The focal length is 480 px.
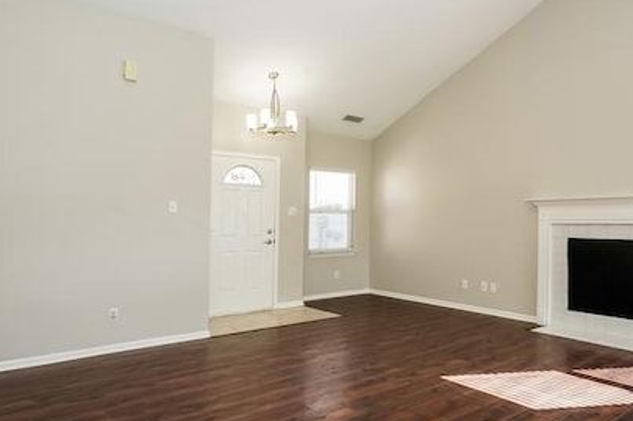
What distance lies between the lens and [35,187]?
426 centimetres

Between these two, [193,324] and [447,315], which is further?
[447,315]

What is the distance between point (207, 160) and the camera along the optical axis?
5167 millimetres

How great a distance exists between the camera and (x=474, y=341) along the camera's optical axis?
4.75m

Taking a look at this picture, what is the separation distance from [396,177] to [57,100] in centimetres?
489

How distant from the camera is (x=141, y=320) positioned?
478cm

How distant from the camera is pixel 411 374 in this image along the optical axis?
374cm

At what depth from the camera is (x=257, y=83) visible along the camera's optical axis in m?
6.13

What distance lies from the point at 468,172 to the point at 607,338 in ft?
8.98

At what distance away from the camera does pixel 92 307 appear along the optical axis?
4.52 meters

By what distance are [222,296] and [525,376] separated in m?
3.89

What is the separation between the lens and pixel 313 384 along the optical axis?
3580mm

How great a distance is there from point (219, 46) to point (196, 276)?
97.6 inches

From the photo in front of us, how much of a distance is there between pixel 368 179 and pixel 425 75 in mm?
2187

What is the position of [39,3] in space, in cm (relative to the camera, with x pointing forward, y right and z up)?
(432, -229, 172)

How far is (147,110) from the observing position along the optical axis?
4812 mm

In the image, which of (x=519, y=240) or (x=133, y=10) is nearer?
(x=133, y=10)

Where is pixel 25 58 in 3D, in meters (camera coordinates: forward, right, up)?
(4.26, -2.37, 1.24)

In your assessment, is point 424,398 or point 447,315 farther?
point 447,315

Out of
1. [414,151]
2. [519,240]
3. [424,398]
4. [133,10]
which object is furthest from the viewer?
[414,151]

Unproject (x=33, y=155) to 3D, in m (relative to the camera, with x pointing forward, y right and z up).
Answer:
(4.27, -2.33, 0.45)

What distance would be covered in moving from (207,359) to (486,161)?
4.24 metres

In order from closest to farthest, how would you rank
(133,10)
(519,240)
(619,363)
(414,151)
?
(619,363), (133,10), (519,240), (414,151)
